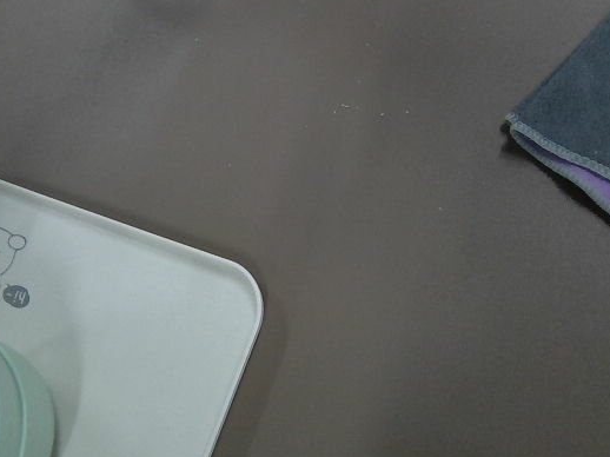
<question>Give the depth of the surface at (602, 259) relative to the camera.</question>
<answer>About 306 mm.</answer>
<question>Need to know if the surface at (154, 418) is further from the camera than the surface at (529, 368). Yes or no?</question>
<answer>Yes.</answer>
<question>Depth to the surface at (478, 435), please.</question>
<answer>About 299 mm.</answer>
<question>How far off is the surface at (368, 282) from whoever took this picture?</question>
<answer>About 341 mm.</answer>
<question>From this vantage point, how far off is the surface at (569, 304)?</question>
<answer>About 304 mm.</answer>
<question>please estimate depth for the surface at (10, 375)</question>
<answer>About 323 mm.</answer>
